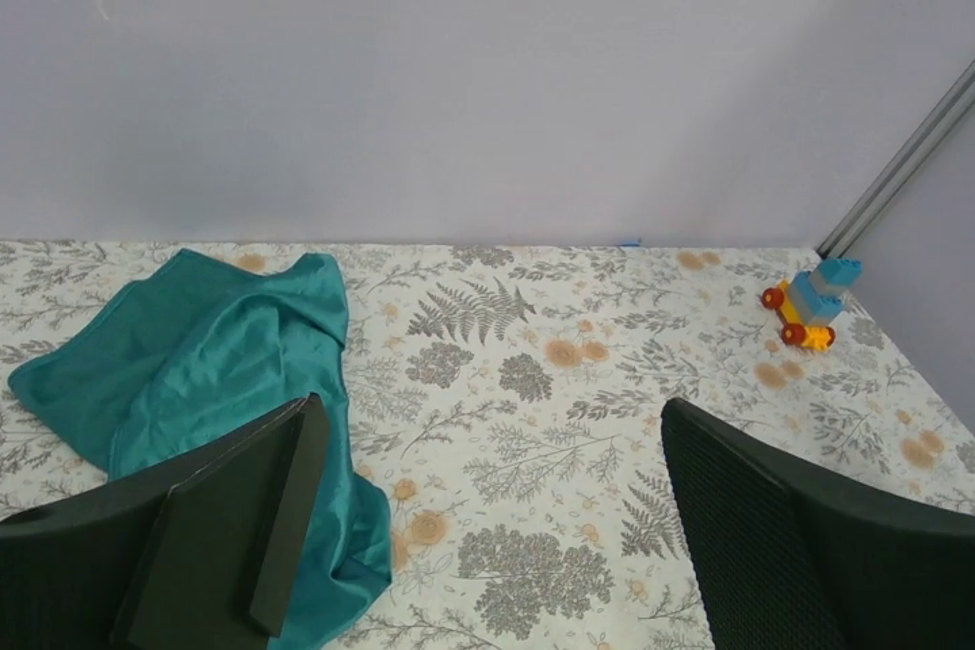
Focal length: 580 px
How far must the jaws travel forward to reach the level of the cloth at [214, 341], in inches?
roughly 9.3 inches
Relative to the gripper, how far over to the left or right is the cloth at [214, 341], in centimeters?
left by 24.6 centimeters
